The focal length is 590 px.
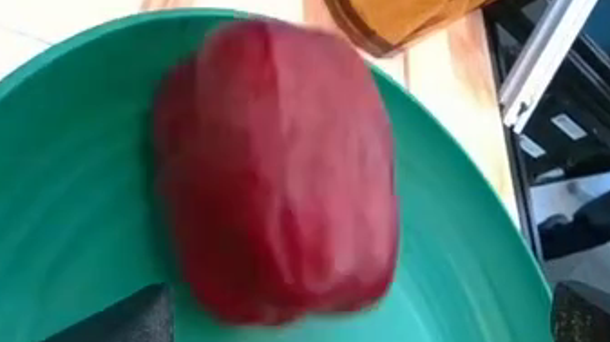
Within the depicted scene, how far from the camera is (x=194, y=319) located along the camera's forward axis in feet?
0.560

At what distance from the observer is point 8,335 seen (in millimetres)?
128

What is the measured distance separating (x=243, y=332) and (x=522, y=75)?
0.316m

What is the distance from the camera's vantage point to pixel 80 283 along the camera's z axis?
5.77 inches

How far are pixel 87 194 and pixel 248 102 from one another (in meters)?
0.051

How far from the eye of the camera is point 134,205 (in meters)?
0.166

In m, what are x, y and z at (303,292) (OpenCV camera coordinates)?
(0.000, 0.028, 0.135)

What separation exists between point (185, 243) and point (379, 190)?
51 millimetres

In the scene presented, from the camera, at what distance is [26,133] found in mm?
129

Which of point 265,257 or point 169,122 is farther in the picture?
point 169,122

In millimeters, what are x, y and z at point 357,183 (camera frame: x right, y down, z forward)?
(13, 3, 146)

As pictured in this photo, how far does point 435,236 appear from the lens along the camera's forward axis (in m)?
0.244

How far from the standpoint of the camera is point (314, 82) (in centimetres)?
14.7

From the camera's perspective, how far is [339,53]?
16.0 cm

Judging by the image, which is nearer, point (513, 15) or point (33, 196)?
point (33, 196)

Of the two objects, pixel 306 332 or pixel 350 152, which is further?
pixel 306 332

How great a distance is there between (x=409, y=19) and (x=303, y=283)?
0.650 ft

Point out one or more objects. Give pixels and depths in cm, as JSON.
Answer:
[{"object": "red fruit", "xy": [277, 174], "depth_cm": 13.4}]
